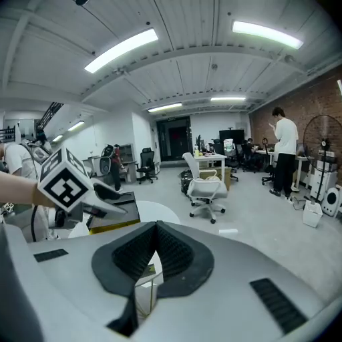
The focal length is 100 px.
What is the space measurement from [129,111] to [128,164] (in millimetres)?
1736

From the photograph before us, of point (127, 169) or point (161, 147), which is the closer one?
point (127, 169)

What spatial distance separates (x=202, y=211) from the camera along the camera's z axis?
1.451m

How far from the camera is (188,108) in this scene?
4.166 meters

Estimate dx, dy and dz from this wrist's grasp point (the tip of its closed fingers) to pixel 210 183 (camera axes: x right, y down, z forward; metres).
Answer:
(0.468, 0.090, 1.005)

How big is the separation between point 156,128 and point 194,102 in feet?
7.007

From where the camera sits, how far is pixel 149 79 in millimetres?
2017

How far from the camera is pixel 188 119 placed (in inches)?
178.31

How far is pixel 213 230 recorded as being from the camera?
42.19 inches

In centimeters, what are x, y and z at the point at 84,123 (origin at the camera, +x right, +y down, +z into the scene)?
(-350.0, -200.3, 308.9)

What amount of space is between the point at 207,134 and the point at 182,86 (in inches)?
102.19

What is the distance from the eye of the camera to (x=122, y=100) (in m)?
2.744

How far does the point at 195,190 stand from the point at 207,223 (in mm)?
473

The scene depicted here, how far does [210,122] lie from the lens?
14.471 ft

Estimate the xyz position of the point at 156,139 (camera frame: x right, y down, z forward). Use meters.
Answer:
(-0.679, -1.551, 4.759)

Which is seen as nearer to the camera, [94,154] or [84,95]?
[84,95]

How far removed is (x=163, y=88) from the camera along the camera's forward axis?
254.9 centimetres

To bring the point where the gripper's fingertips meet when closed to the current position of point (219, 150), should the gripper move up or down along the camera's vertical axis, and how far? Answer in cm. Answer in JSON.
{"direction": "up", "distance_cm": 62.0}

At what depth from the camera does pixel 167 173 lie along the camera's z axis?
151.37 inches

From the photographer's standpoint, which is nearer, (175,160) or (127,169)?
(127,169)

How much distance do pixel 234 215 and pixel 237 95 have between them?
373.1 centimetres

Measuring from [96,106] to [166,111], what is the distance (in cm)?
282.7

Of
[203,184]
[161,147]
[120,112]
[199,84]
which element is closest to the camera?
[203,184]

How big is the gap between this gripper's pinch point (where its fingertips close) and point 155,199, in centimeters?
191.4

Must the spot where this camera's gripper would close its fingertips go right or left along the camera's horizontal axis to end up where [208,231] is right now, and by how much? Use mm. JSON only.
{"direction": "right", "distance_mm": 475}

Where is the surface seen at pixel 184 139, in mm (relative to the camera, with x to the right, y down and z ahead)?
(688, -1521, 4871)

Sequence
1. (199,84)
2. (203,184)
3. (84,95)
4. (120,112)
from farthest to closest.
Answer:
(120,112) > (199,84) > (84,95) > (203,184)
